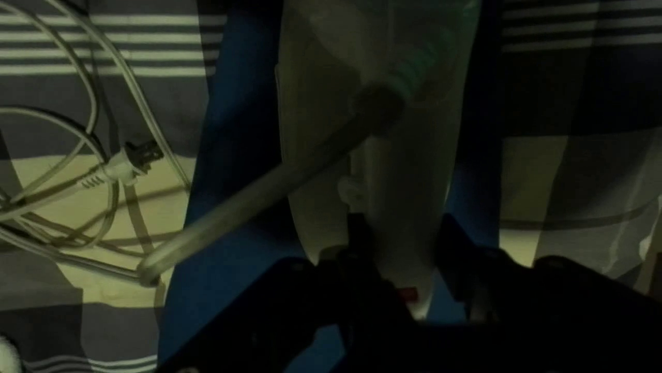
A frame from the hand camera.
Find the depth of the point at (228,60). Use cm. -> It's 23.7 cm away.
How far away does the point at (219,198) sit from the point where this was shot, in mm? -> About 276 mm from the camera.
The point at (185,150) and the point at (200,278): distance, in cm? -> approx 10.9 cm
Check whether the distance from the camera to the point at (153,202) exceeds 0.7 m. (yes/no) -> no
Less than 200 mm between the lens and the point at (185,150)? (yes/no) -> no
